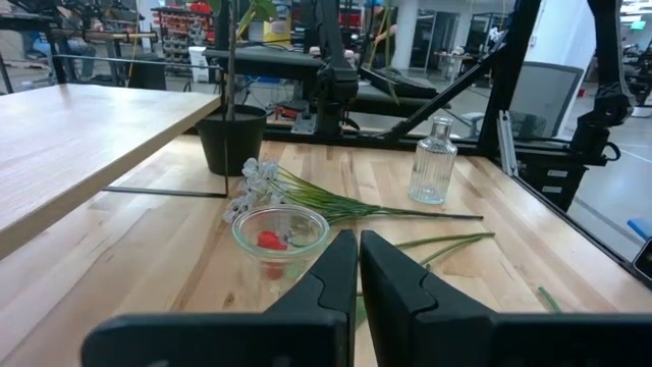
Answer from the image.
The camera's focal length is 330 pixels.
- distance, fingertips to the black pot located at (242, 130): 44.1 cm.
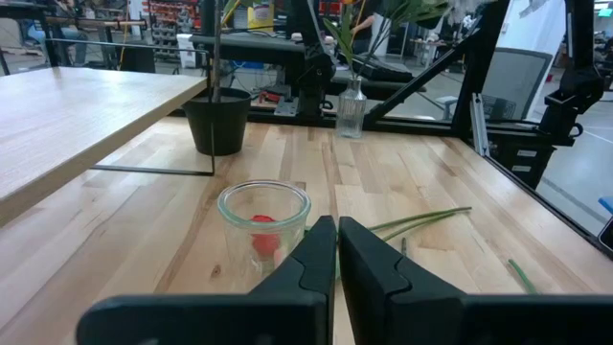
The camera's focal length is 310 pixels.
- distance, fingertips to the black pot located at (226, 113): 43.8 cm.
